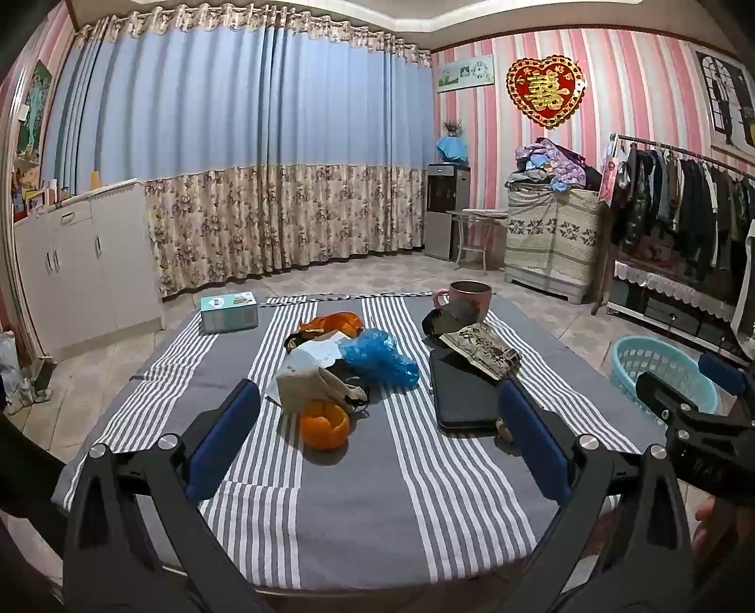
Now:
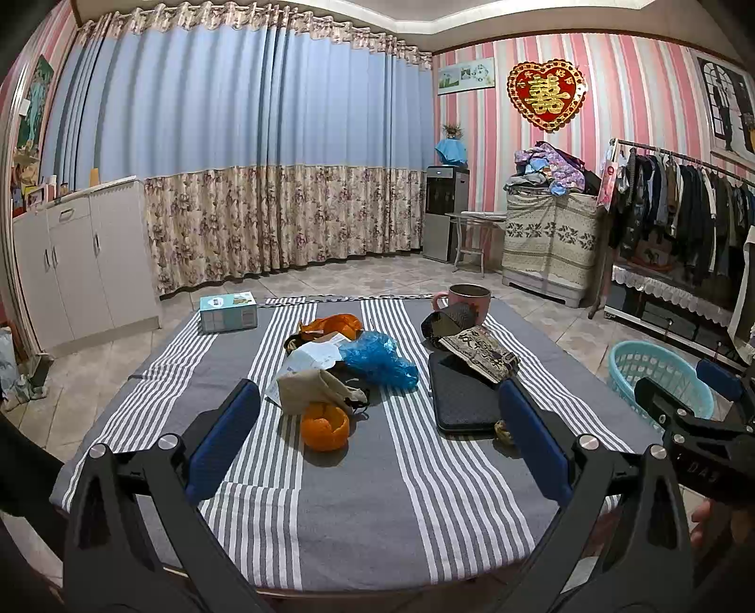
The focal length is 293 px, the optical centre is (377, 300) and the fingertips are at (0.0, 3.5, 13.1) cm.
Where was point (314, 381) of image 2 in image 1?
[314, 379]
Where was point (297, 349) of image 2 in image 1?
[297, 347]
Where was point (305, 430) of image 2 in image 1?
[304, 429]
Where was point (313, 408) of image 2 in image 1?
[312, 406]
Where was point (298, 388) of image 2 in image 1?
[298, 387]
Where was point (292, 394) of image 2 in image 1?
[291, 392]
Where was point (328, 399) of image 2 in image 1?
[327, 397]
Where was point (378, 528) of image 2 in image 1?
[377, 527]
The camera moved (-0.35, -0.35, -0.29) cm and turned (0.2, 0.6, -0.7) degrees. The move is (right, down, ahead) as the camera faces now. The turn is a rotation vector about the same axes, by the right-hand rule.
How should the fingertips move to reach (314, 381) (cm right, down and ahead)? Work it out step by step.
Same point in image 1: (314, 379)
Lens distortion: small
Without the rotation = (314, 379) rotated by (-0.2, -0.6, 0.7) degrees = (310, 379)
Parallax in x = 310 - 314 = -4 px, too small to triangulate
Depth ≈ 26.0 cm
Right of the camera ≈ -5.8 cm
Down from the camera ≈ 7.6 cm
From the fingertips = (right, down, depth) - fingertips = (-5.8, 7.6, 26.0) - (0.0, 3.5, 13.1) = (-5.8, 4.1, 12.9) cm
Between the fingers? no
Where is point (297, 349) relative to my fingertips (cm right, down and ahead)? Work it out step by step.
Same point in image 1: (297, 347)
Lens distortion: small
Without the rotation = (297, 347) rotated by (-0.2, -0.6, 0.7) degrees = (293, 347)
Parallax in x = 293 - 297 = -4 px, too small to triangulate
Depth ≈ 35.9 cm
Right of the camera ≈ -10.1 cm
Down from the camera ≈ 6.2 cm
From the fingertips = (right, down, depth) - fingertips = (-10.1, 6.2, 35.9) - (0.0, 3.5, 13.1) = (-10.1, 2.7, 22.8) cm
Between the fingers? no
